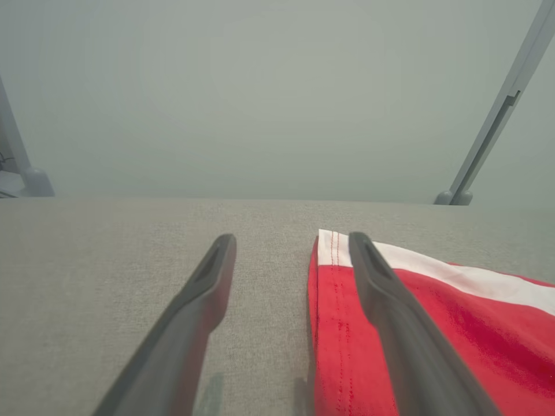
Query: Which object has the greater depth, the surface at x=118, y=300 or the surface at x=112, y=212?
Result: surface at x=112, y=212
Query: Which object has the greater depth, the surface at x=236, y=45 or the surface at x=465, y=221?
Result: surface at x=236, y=45
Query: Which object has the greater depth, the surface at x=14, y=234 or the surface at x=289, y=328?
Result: surface at x=14, y=234
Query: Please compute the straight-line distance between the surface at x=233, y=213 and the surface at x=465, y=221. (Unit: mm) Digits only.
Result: 295
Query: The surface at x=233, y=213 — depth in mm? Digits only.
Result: 302
